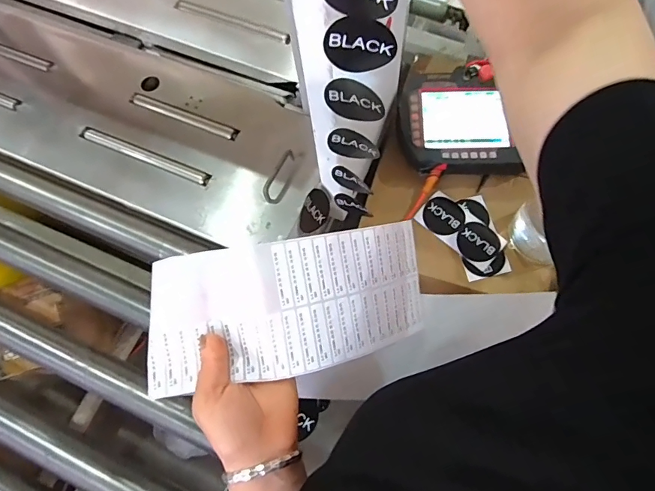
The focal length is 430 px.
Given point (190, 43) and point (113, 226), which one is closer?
point (113, 226)

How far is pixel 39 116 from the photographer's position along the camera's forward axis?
0.84m

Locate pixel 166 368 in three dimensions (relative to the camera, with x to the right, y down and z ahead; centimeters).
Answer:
(-12.3, 9.5, 33.4)

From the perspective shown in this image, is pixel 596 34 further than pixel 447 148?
No

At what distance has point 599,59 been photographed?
0.23 m

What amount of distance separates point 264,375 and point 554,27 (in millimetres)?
298

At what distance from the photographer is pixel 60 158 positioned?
31.46 inches

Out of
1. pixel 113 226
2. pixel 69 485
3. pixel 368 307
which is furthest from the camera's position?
pixel 113 226

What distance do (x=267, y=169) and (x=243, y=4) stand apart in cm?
40.1

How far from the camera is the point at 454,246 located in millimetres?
820

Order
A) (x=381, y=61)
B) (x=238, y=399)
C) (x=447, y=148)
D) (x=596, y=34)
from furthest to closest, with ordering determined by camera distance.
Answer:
(x=447, y=148), (x=381, y=61), (x=238, y=399), (x=596, y=34)

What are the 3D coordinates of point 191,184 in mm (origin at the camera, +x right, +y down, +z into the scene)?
(-235, -106, 762)

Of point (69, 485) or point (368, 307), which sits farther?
point (69, 485)

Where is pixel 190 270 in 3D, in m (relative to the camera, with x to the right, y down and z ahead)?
(-0.106, 0.020, 0.342)

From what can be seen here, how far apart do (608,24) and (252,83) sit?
0.70 meters

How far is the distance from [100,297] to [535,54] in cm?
68.5

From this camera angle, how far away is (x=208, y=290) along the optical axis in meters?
0.34

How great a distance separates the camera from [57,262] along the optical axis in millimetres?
737

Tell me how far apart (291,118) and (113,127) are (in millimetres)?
332

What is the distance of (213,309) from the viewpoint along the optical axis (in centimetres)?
33.8

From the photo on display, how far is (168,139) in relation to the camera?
2.623 feet

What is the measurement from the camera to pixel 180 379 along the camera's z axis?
33.2cm

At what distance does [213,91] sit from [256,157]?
177 mm
